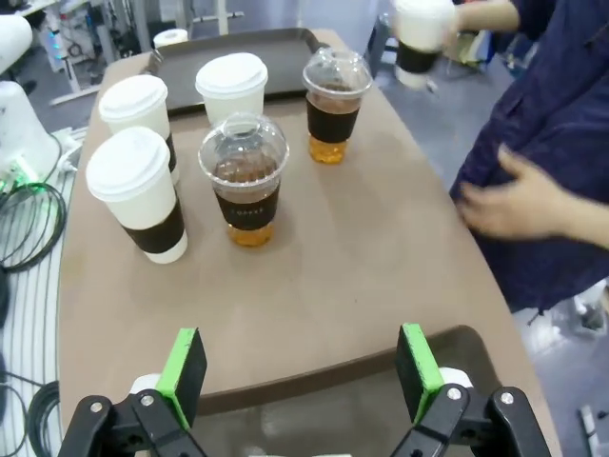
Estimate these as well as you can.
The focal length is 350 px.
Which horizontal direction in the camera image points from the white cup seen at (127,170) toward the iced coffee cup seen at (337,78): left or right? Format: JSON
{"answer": "right"}
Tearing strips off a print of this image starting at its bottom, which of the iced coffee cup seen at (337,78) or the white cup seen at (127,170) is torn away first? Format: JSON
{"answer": "the white cup"}
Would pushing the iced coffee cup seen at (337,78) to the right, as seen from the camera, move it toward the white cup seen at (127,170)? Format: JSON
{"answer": "no"}
